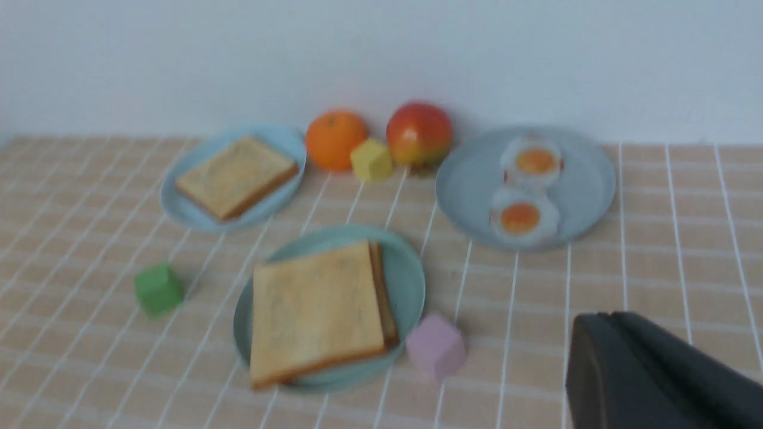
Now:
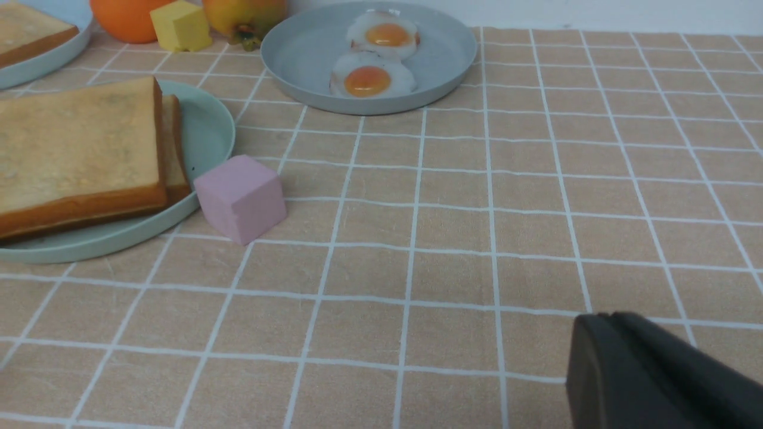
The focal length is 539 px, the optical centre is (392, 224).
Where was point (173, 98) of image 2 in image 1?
[376, 244]
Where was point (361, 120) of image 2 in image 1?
[516, 257]
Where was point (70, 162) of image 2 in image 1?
[324, 323]
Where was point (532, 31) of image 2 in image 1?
[668, 148]
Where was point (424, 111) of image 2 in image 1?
[569, 247]
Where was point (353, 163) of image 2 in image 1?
[512, 304]
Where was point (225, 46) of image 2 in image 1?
[404, 172]
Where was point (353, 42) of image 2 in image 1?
[506, 172]
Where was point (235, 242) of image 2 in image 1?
[432, 382]
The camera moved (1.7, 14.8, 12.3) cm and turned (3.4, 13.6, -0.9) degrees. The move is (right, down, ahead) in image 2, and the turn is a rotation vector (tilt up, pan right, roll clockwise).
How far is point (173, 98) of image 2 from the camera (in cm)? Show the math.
In image 1: (376, 244)
Lens distortion: small
With the camera's turn undone = (376, 244) rotated by (-3.4, -13.6, 0.9) degrees = (244, 276)
Shift in y = 276 - 98 = 178 px
Pixels from centre = 276 - 224 = 52 px
Depth = (focal length * move down - pixels from centre * move ahead) / shift = (539 * 14.8 - 52 * 12.3) / 178 = (7977.2 - 639.6) / 178 = 7337.6 / 178 = 41.2 cm
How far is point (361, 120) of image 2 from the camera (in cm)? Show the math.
In image 1: (516, 257)
Lens distortion: small
With the camera's turn undone = (516, 257) rotated by (-3.4, -13.6, 0.9) degrees = (385, 289)
Shift in y = 289 - 120 = 169 px
Pixels from centre = 289 - 224 = 65 px
Depth = (focal length * move down - pixels from centre * move ahead) / shift = (539 * 14.8 - 65 * 12.3) / 169 = (7977.2 - 799.5) / 169 = 7177.7 / 169 = 42.5 cm
